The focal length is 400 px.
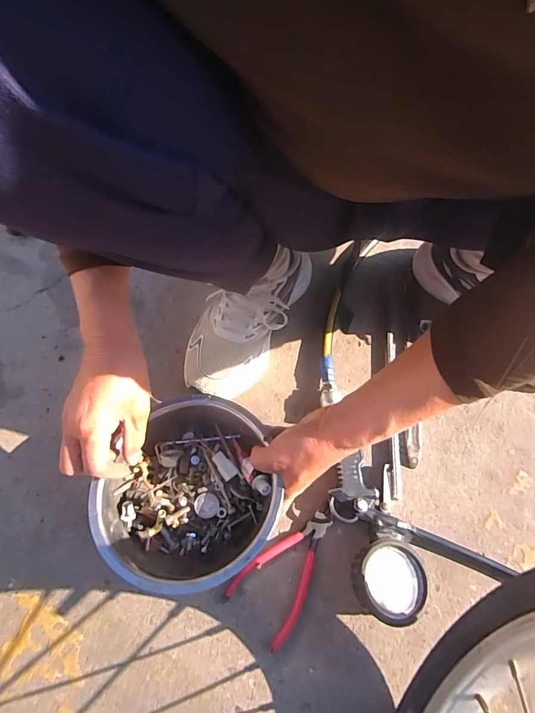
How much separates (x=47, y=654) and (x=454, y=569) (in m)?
0.424

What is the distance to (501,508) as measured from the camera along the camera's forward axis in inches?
17.82

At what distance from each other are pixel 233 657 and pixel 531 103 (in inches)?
19.08

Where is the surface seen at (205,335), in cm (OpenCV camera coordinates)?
(-8.0, -2.7, 50.9)

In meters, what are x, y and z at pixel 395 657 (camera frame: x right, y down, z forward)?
(0.127, 0.297, 0.393)

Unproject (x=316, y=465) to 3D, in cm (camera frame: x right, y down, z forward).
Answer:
(4.4, 9.9, 36.2)

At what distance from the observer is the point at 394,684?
383 millimetres

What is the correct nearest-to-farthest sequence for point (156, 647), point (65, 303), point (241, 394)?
point (156, 647)
point (241, 394)
point (65, 303)

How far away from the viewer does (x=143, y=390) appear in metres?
0.370

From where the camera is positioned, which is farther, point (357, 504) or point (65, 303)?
point (65, 303)

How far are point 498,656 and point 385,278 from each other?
450 millimetres

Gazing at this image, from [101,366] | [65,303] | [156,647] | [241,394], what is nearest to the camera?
[101,366]

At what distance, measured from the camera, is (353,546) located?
43.5 cm

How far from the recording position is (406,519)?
1.478 ft

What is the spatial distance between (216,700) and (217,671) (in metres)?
0.022

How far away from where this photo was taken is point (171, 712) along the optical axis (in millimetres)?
374

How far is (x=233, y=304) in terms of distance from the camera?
19.44 inches

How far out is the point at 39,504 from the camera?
0.462 meters

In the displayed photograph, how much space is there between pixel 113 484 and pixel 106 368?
0.457 feet

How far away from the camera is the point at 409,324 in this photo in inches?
21.88

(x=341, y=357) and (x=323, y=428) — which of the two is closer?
(x=323, y=428)

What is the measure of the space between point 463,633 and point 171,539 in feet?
0.916

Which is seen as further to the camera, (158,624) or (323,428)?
(158,624)
